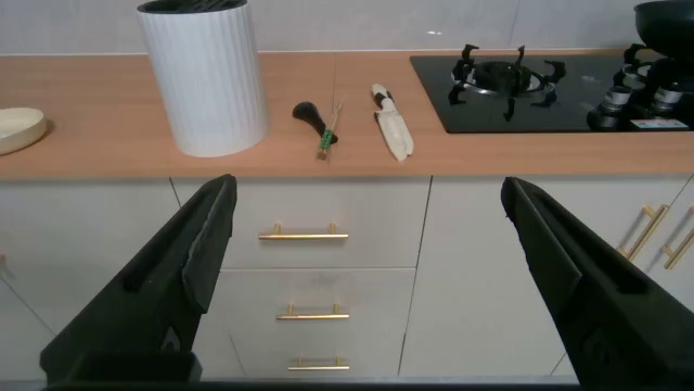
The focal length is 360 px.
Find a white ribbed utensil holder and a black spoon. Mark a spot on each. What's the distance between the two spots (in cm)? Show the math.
White ribbed utensil holder: at (204, 75), depth ≈ 44.0 cm
Black spoon: at (311, 114), depth ≈ 57.6 cm
Gap in the image plane ≈ 12.2 cm
Depth gap = 57.6 - 44.0 = 13.6 cm
Straight-line distance = √(gap in the image plane² + depth gap²) = √(12.2² + 13.6²) = 18.3 cm
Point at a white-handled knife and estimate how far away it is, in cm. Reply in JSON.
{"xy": [393, 123], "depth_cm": 56.7}
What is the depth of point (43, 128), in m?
0.56
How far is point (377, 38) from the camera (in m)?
0.91
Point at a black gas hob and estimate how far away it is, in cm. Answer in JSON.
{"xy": [553, 88], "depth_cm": 70.3}
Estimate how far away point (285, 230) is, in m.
0.58
